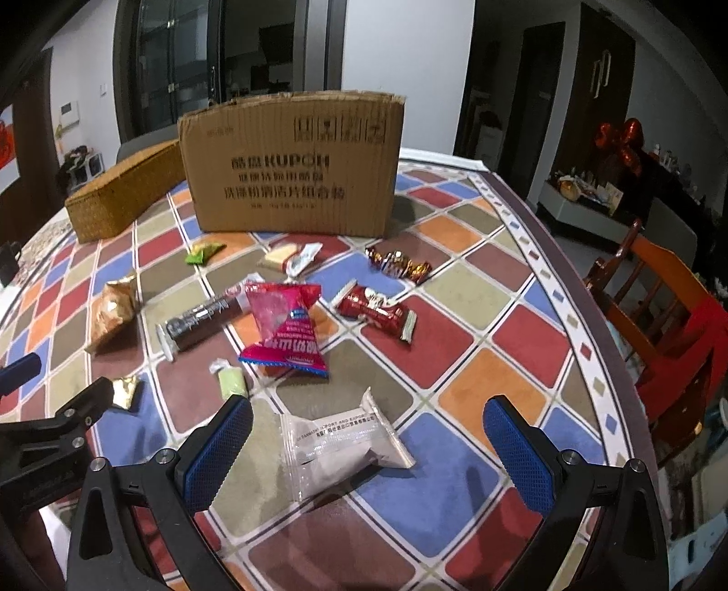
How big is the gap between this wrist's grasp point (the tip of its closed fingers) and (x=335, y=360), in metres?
0.065

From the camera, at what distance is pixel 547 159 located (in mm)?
1823

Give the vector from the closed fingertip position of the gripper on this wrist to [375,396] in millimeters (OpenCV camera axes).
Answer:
(3, 16, 43)

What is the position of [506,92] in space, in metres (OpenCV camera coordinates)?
(1.637, -2.612, 2.248)

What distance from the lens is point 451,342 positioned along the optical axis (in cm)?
20.6

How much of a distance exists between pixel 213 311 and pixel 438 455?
0.187 metres

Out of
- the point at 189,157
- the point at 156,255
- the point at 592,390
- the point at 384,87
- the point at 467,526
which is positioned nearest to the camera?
the point at 467,526

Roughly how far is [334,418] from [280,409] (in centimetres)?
4.8

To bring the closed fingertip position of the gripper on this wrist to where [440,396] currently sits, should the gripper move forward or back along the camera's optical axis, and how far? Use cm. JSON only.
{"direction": "forward", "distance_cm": 4.5}

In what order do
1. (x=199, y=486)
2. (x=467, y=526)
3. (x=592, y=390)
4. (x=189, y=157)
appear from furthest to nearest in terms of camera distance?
(x=189, y=157), (x=592, y=390), (x=467, y=526), (x=199, y=486)

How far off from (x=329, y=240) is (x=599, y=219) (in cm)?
246.8

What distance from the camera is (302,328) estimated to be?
17.5cm

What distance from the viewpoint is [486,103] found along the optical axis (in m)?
2.624

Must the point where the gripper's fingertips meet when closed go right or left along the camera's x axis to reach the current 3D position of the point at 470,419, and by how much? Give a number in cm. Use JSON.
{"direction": "right", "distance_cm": 6.4}

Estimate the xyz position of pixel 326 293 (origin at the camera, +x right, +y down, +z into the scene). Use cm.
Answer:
(-3.5, -1.6, 23.4)

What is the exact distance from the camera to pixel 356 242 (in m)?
0.290

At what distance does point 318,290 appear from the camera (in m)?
0.199

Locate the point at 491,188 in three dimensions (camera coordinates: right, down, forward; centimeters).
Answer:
(23.6, -24.0, 46.6)

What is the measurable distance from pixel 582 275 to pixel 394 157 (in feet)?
6.648

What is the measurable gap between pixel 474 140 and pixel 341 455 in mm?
3681

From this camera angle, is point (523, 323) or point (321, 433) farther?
point (523, 323)

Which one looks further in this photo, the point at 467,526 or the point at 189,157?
the point at 189,157

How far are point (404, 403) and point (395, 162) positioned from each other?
0.203 meters

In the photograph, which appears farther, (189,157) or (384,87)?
(384,87)

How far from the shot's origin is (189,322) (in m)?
0.181

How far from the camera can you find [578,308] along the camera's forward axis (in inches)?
9.54

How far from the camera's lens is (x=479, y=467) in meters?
0.140
